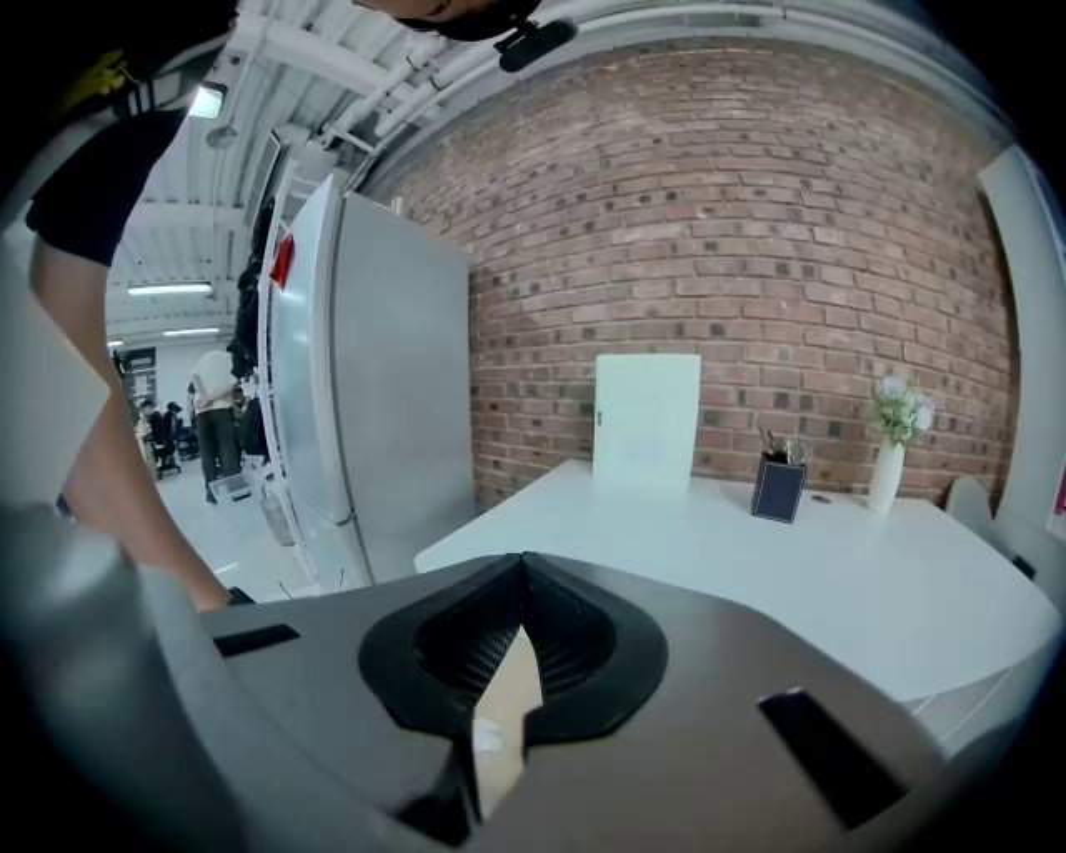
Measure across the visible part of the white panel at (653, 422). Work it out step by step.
True span ≈ 24.4 cm
Edges: (595, 421), (697, 423)
Span in pixels = √((697 − 595)² + (423 − 421)²) = 102 px
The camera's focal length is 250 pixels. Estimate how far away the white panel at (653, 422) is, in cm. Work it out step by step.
Distance from the camera = focal length × true span ÷ span in pixels = 250 × 24.4 ÷ 102 = 59.8 cm
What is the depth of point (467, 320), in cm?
86.5
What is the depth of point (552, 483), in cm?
63.6
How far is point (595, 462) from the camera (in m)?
0.662
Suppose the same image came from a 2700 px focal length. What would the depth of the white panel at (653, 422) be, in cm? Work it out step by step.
Distance from the camera = focal length × true span ÷ span in pixels = 2700 × 24.4 ÷ 102 = 645.9 cm
